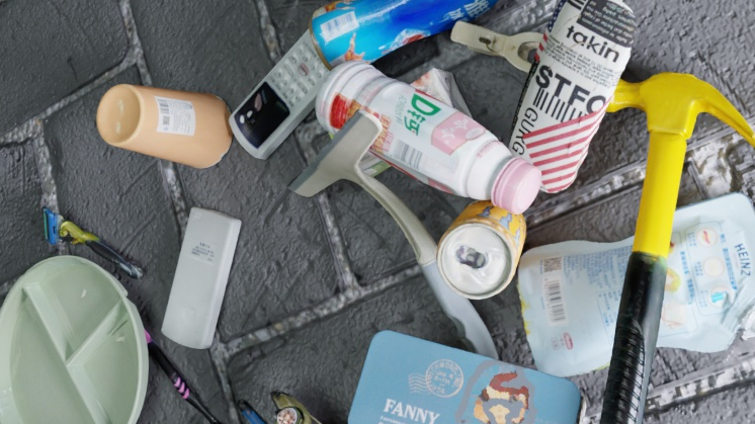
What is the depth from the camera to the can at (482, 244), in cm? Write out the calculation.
Edges: (481, 201), (481, 299)
Physical size parallel to the image plane ≈ 7.6 cm
Size in the image = 299 - 201 = 98 px
Focal length ≈ 930 px
Depth = focal length · physical size / size in the image = 930 · 7.6 / 98 = 72.1 cm
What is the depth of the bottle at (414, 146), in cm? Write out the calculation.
Edges: (323, 82), (535, 197)
Physical size parallel to the image plane ≈ 19.4 cm
Size in the image = √((535 - 323)² + (197 - 82)²) = 241 px
Depth = focal length · physical size / size in the image = 930 · 19.4 / 241 = 74.9 cm
